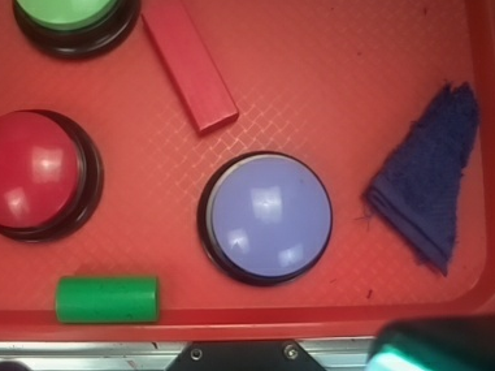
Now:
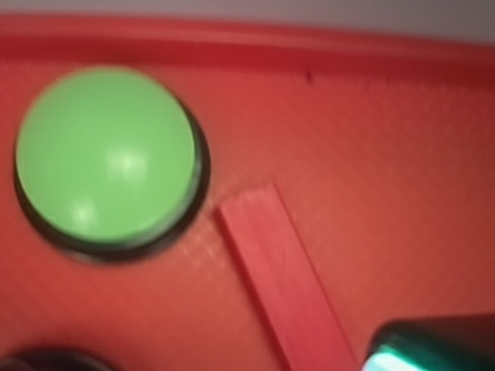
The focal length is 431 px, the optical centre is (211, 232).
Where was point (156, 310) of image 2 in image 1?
[106, 90]
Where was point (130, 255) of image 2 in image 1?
[86, 47]
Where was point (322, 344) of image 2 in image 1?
[215, 99]
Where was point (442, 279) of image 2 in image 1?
[312, 68]
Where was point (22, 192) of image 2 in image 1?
[16, 2]
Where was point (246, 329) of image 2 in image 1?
[168, 102]
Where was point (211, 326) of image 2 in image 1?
[143, 99]
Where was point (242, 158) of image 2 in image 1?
out of view
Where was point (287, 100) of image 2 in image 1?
out of view
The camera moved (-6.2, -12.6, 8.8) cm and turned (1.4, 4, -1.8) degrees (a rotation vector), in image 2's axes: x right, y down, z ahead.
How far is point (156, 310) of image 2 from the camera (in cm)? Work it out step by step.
Match in image 1: (106, 90)
Lens distortion: small
With the camera's turn undone = (106, 90) rotated by (-1.4, -4, 1.8) degrees = (79, 95)
Disparity in y = 95 - 310 = -215 px
Pixels from centre = 95 - 232 = -137 px
Depth = (focal length · move down - pixels from centre · move ahead) / disparity = (431 · (-12.6) - (-137) · 8.8) / (-215) = (-5430.6 - (-1205.6)) / (-215) = -4225 / (-215) = 19.7 cm
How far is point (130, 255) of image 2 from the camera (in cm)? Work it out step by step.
Match in image 1: (86, 47)
Lens distortion: small
With the camera's turn undone = (86, 47) rotated by (-1.4, -4, 1.8) degrees = (60, 51)
Disparity in y = 51 - 255 = -204 px
Pixels from centre = 51 - 232 = -181 px
Depth = (focal length · move down - pixels from centre · move ahead) / disparity = (431 · (-12.6) - (-181) · 8.8) / (-204) = (-5430.6 - (-1592.8)) / (-204) = -3837.8 / (-204) = 18.8 cm
